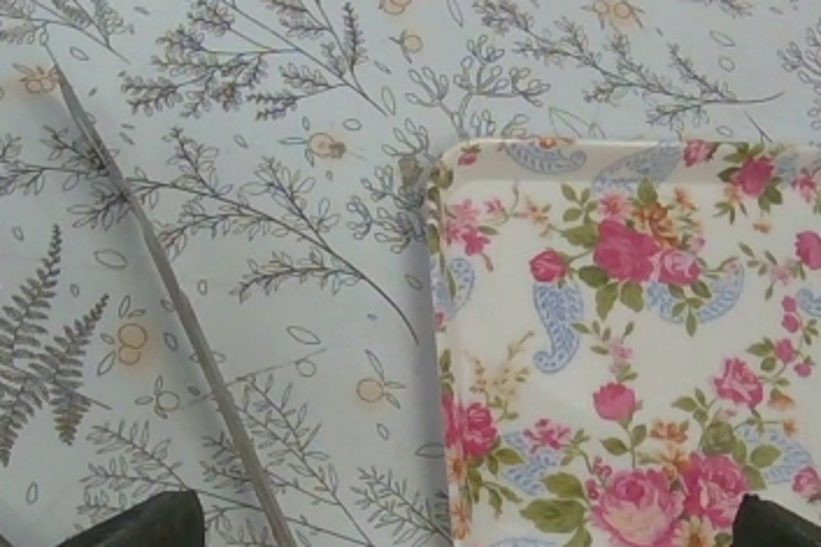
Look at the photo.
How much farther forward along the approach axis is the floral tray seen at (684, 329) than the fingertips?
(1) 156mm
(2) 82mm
(1) 156mm
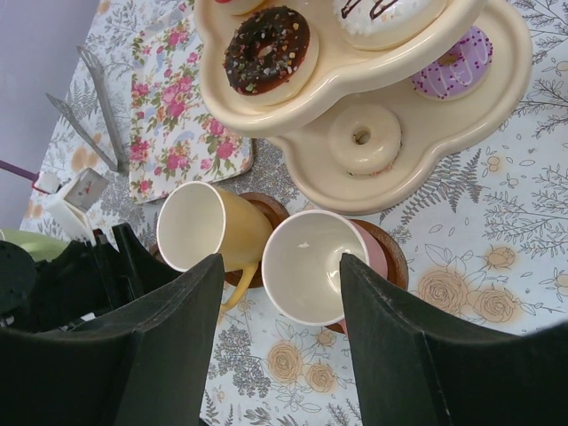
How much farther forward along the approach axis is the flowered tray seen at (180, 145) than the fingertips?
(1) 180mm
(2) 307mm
(2) 307mm
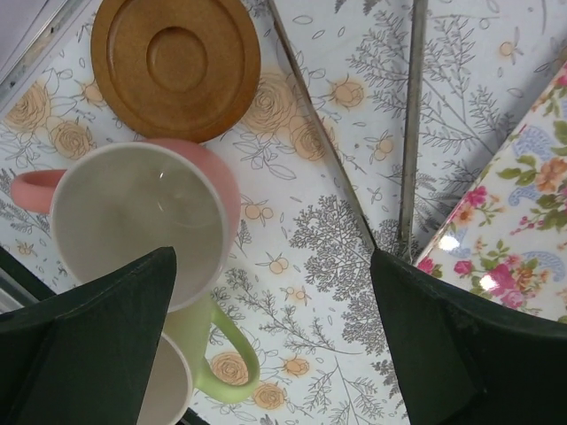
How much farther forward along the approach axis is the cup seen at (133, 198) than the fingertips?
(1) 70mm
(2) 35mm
(1) 70mm
